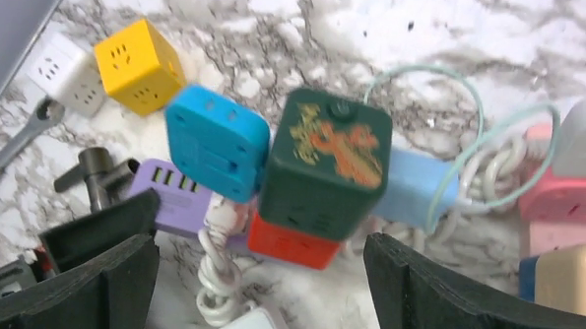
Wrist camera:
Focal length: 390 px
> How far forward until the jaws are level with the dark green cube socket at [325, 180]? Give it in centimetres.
2.5 cm
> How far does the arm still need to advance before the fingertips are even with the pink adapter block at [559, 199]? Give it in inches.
2.5 in
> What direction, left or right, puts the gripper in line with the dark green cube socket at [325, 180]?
right
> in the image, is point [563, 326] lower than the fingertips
yes
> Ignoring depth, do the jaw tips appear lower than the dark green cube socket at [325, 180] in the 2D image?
yes
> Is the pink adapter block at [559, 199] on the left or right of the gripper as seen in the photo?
right
